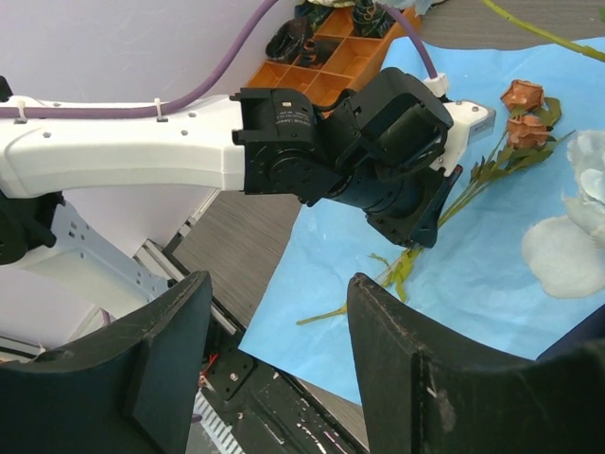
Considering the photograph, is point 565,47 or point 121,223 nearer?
point 565,47

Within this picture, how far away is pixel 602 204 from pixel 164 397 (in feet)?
0.453

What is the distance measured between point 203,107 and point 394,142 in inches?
5.86

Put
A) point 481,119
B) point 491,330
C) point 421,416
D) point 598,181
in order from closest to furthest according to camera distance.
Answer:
point 421,416, point 598,181, point 481,119, point 491,330

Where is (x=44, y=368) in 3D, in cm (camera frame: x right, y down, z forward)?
(-3.9, 2.1, 5.9)

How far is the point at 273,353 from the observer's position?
22.04 inches

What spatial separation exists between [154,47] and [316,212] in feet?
1.322

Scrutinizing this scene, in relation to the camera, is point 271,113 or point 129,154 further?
point 271,113

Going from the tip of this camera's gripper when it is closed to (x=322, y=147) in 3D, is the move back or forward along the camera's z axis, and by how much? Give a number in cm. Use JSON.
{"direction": "forward", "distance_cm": 16.7}

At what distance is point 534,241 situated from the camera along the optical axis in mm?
165

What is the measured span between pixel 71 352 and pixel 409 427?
0.214ft

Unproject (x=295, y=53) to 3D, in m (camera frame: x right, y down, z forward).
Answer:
(-0.015, -0.333, 0.788)

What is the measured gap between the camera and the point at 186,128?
29.2 centimetres

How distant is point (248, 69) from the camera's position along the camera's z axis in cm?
83.5

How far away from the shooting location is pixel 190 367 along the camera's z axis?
11.6 centimetres

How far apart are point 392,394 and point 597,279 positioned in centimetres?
10.1

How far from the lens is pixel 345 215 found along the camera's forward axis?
0.615 meters

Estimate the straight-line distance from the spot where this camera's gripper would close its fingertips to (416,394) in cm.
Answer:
8.2

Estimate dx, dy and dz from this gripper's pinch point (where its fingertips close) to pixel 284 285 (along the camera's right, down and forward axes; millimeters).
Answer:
(-18, 66, 459)

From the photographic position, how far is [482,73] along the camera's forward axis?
60.7 centimetres

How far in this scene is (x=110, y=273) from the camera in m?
0.417

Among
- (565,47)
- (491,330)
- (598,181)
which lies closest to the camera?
(598,181)

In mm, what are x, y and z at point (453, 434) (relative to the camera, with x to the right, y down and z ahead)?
(22, 31, 61)

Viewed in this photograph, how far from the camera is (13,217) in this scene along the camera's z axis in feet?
0.990

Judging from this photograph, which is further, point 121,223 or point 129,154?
point 121,223

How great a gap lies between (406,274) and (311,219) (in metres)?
0.181

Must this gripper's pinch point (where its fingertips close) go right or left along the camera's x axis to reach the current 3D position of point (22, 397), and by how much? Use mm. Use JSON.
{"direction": "left", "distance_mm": 23}
